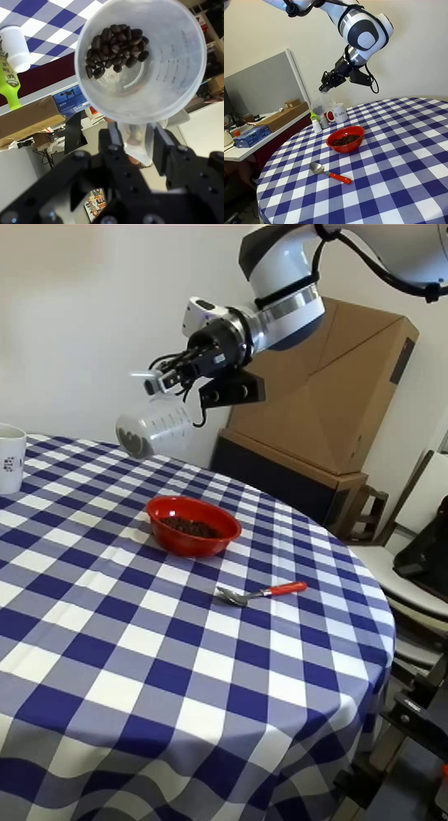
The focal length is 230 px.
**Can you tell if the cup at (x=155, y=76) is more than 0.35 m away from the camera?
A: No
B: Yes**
A

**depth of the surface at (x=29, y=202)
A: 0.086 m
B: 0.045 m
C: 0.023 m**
A

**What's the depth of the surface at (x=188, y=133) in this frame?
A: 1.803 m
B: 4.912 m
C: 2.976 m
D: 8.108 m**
C

